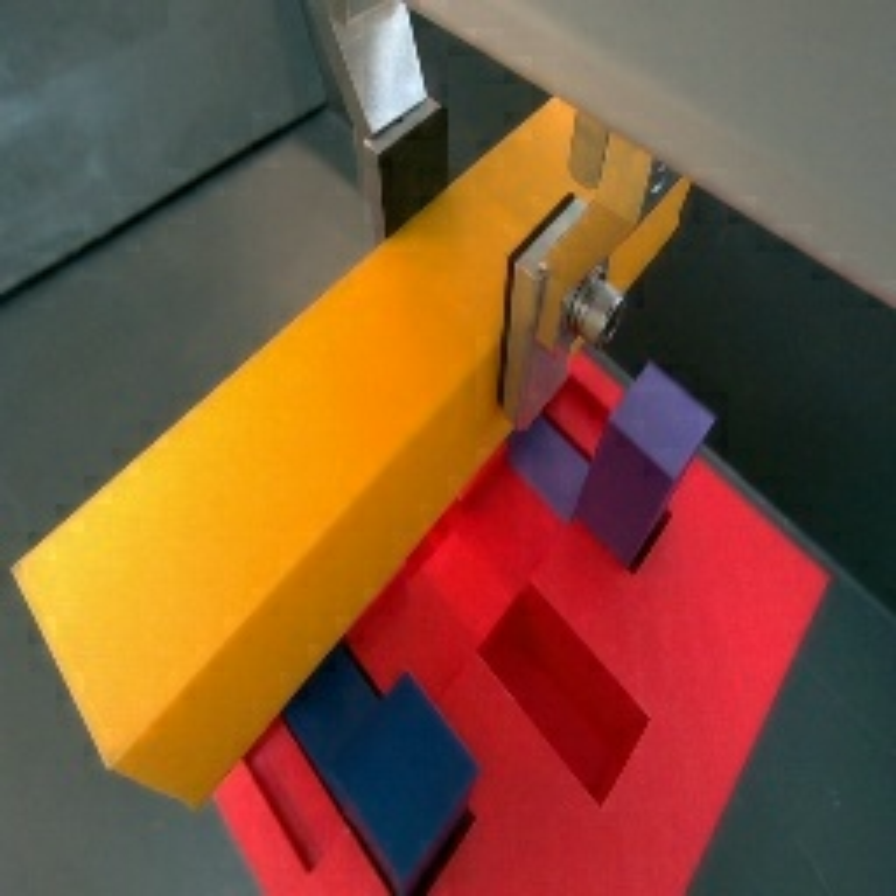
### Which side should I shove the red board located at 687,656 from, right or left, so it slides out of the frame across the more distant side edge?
right

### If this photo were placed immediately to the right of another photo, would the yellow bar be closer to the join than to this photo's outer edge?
yes

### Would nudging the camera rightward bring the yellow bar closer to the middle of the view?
no

